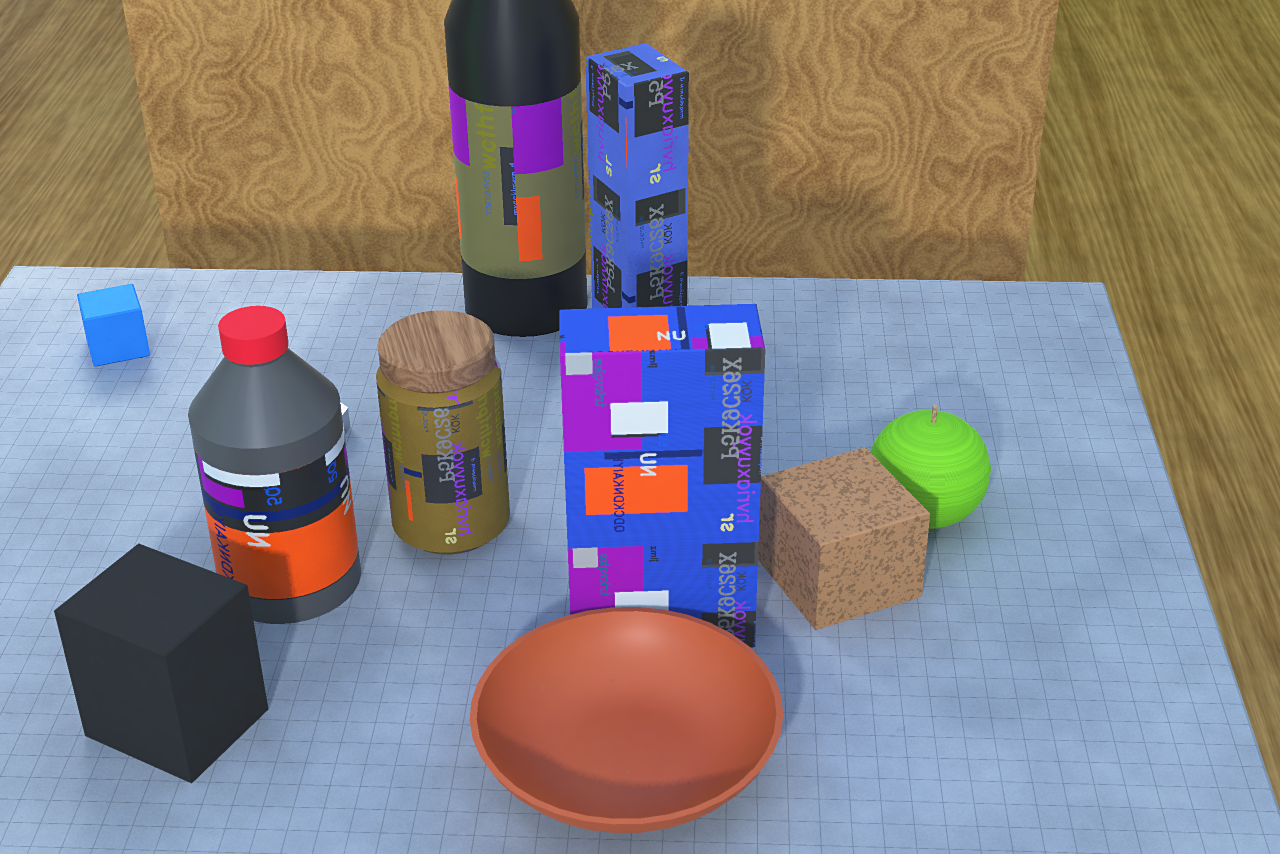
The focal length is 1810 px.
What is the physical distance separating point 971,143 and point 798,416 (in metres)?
0.506

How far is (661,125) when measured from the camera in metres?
0.955

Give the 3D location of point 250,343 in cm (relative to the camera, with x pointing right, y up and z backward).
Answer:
(-17.4, 3.7, -80.6)

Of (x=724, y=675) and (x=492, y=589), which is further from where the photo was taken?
(x=492, y=589)

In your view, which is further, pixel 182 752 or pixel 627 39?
pixel 627 39

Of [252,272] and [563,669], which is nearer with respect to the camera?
[563,669]

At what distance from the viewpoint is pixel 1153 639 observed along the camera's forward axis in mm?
857

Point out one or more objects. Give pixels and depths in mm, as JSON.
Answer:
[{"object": "box", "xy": [842, 537], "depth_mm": 838}, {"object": "bowl", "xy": [626, 718], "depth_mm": 810}]

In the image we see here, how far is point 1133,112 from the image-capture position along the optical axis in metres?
2.946

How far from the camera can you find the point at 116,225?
8.702ft

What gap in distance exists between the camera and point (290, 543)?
84.6cm

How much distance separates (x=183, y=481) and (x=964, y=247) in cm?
75.1

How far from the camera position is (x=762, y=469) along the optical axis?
3.194 ft

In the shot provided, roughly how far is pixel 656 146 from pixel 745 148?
0.500 meters

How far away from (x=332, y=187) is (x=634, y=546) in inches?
29.80

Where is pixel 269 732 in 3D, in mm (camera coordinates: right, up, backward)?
(-166, -137, -810)

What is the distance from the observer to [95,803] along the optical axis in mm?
775

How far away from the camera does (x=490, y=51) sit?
98.8cm
